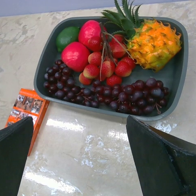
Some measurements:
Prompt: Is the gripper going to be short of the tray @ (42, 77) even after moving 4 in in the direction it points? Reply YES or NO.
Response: YES

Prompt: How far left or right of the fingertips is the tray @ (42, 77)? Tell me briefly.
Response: It's 4.2 in left.

